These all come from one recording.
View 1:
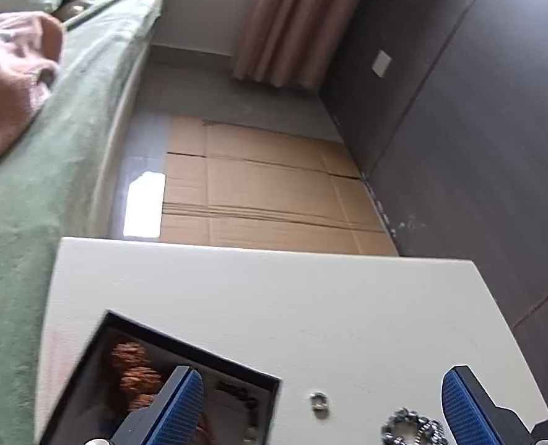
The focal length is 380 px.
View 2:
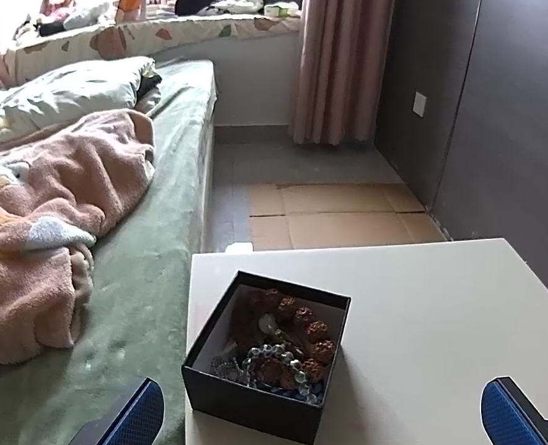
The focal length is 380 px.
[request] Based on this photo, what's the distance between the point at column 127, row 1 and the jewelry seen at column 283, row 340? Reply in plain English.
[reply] That's roughly 183.2 cm.
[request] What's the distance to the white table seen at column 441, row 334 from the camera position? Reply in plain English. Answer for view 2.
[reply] It's roughly 34.4 cm from the lens.
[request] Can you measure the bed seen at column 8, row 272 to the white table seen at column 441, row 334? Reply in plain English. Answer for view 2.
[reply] About 43.7 cm.
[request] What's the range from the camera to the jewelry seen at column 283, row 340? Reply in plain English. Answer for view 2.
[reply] Roughly 31.0 cm from the viewpoint.
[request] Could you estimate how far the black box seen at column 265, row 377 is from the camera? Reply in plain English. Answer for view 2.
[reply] The depth is 28.3 cm.
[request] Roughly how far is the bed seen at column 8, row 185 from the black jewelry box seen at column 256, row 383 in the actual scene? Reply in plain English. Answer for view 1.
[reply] I get 29.3 cm.
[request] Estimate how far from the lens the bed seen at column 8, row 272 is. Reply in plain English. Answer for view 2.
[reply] About 30.4 cm from the camera.
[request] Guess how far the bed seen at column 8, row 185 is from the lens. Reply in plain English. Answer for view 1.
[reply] It's 29.6 cm away.
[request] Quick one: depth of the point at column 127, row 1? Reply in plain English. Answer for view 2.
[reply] Close to 151.3 cm.
